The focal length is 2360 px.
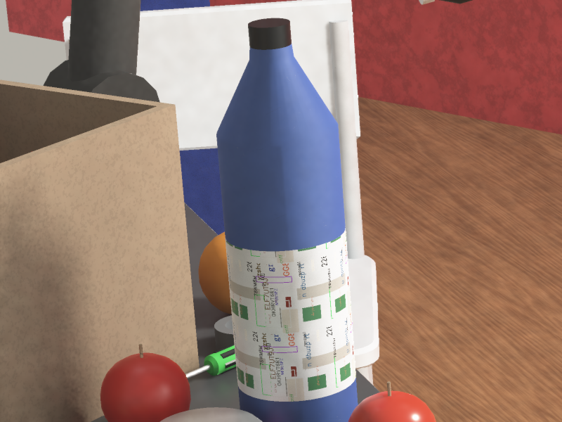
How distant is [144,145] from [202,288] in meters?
0.221

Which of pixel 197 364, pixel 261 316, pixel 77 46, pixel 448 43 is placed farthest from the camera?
pixel 448 43

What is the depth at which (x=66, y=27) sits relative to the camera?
342.4 centimetres

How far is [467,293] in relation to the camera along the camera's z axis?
4.691 metres

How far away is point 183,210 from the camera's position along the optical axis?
6.100 feet

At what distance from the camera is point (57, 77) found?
88.05 inches

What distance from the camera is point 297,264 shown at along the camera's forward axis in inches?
66.10

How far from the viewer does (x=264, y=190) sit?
1.663 meters

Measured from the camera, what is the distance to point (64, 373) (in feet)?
5.833

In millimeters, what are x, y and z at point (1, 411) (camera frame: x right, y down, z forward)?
(-206, 147, 1731)

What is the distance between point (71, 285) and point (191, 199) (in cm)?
279.8

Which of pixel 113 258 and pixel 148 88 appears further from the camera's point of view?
pixel 148 88

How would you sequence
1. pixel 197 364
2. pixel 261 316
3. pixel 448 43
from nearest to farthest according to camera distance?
pixel 261 316 → pixel 197 364 → pixel 448 43

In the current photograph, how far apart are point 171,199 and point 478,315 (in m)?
2.768

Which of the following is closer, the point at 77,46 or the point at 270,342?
the point at 270,342

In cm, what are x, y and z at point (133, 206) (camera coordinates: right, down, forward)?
(-11.3, -0.4, 181.3)

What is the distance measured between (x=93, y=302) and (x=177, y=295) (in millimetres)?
96

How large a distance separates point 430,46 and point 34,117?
4.114 metres

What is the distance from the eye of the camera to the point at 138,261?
1.826 m

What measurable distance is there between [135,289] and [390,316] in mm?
2795

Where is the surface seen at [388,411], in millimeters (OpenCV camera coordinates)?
(75, 139, 1637)

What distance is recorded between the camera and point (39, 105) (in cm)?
191.9

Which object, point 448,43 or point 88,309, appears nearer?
point 88,309
